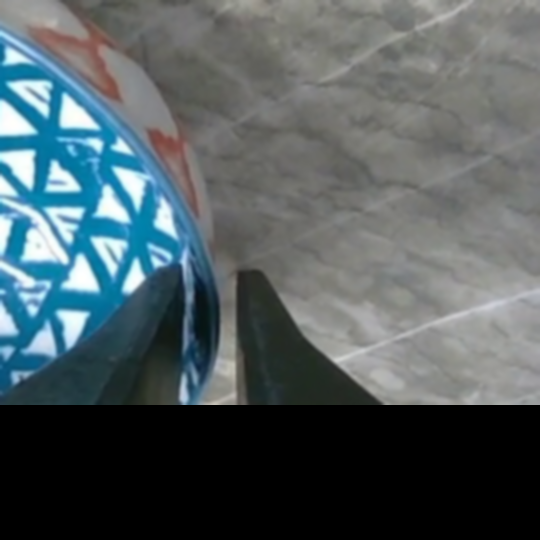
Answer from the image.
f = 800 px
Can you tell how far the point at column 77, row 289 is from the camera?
188 millimetres
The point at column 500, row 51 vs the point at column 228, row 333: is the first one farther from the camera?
No
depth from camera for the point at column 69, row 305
188 millimetres
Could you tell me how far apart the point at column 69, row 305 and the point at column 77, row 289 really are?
4 millimetres
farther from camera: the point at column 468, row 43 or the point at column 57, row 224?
The point at column 57, row 224
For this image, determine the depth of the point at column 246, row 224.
198 millimetres
